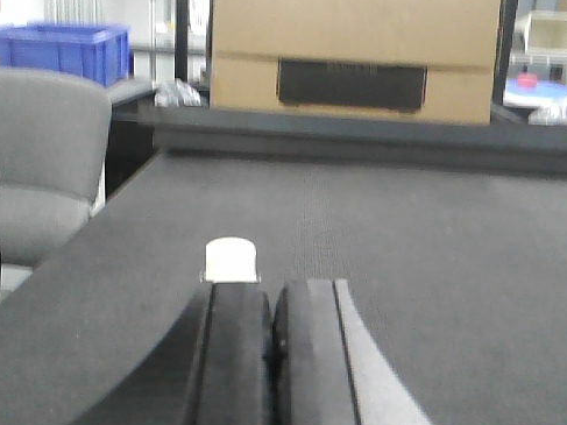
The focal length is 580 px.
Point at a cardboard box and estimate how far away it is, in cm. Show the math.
Pixel: (373, 49)
Edges: (214, 44), (495, 54)
Span in pixels = sqrt((495 - 214)^2 + (54 - 44)^2) = 281 px
Real span: about 46.5 cm
Distance from the camera = focal length * real span / span in pixels = 580 * 46.5 / 281 = 96.0 cm
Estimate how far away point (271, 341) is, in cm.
9.0
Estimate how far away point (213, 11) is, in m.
0.972
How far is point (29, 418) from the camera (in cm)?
35.4
